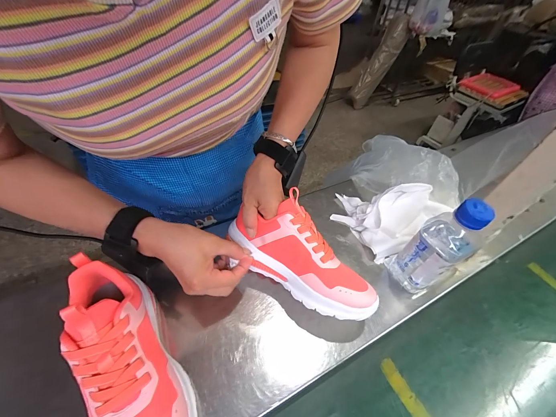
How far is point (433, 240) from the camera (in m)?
0.308
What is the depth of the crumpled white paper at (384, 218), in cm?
43.8
